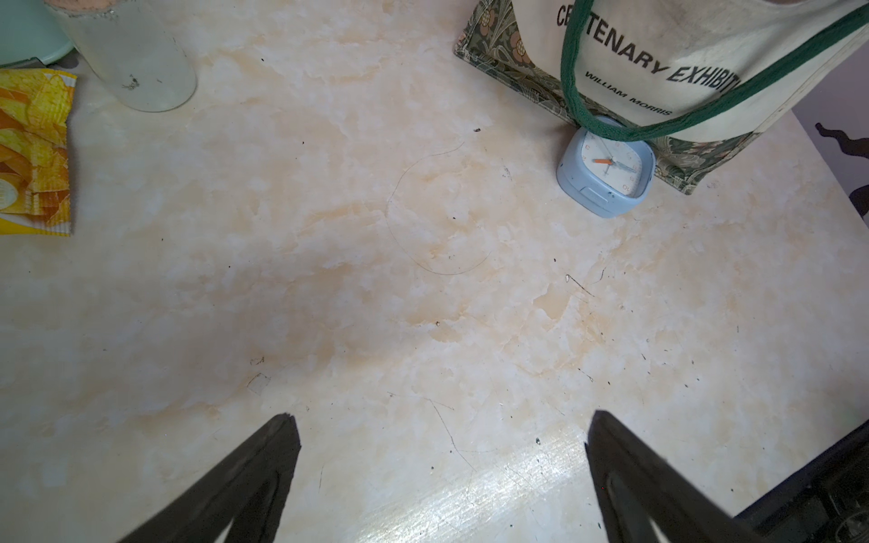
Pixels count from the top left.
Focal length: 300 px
Q: How far sideways must you move the gripper to be aligned with the small pale-blue square clock at 607,171 (cm)? Number only. Use signs: + is left.
A: -18.2
Q: State the up/down offset of the small pale-blue square clock at 607,171 from the gripper's pointing line in the gripper frame. Measure in cm. Number only. Use signs: + is down.
A: -2.0
Q: how far do the fingers have to go forward to get to the small pale-blue square clock at 607,171
Measure in cm. Number only.
A: 26.9
